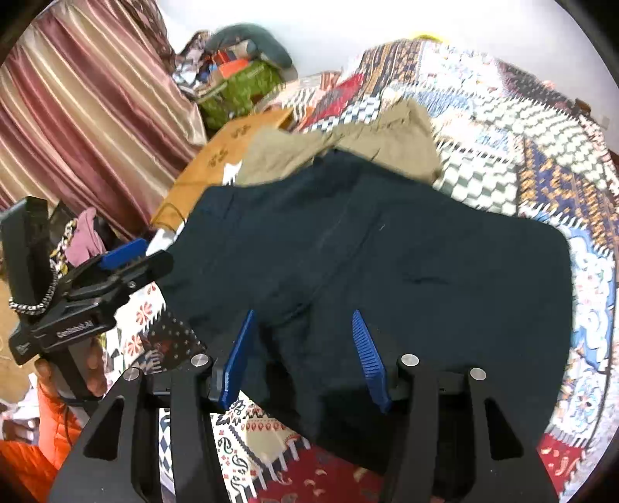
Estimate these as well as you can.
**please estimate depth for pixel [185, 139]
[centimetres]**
around 135.9 centimetres

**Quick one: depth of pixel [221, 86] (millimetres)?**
around 1110 millimetres

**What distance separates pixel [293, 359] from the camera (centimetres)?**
around 15.2 centimetres

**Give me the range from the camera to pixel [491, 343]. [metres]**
around 0.107 metres

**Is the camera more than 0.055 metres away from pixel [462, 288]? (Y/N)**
Y

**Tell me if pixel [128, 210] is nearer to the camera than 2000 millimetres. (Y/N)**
Y

